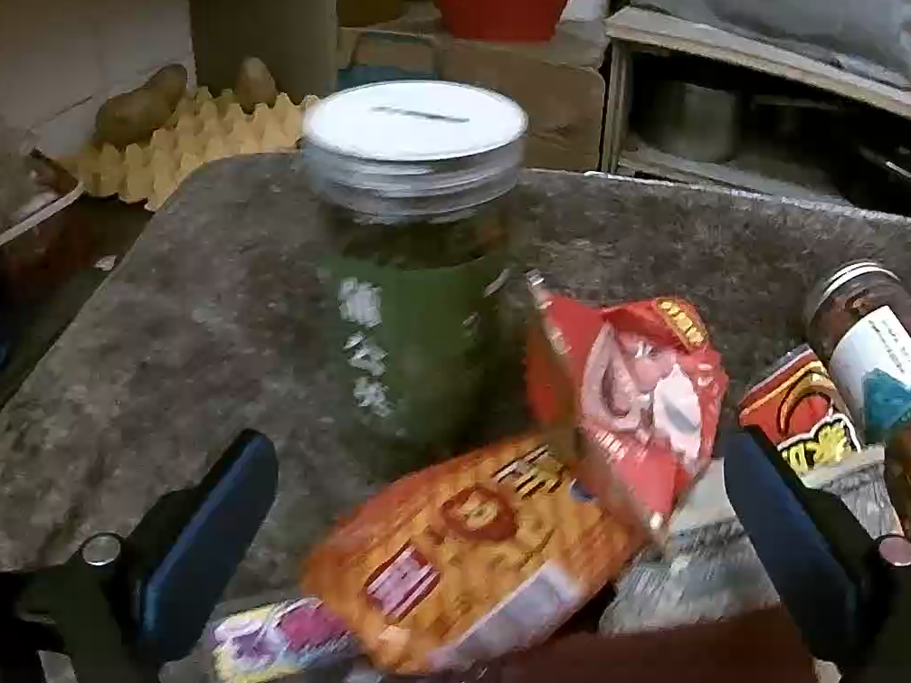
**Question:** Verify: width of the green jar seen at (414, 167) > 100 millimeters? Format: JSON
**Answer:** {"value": false}

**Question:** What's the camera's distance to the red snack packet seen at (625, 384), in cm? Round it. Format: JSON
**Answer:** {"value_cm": 16}

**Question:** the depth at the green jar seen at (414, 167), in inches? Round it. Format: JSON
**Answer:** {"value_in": 5}

